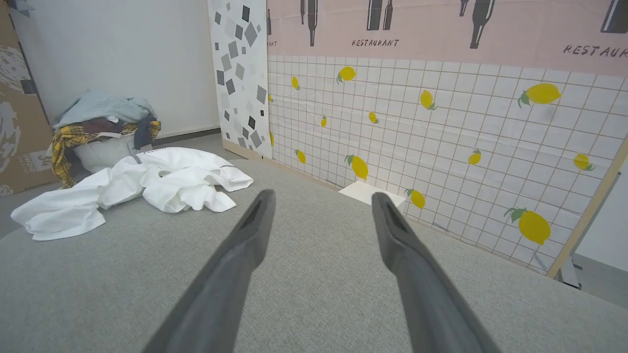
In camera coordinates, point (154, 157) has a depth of 470 millimetres.
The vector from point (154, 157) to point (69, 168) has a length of 1158 millimetres.
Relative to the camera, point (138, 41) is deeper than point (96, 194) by 1076 millimetres.
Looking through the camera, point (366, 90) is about 898 millimetres away.
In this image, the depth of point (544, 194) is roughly 636 millimetres.
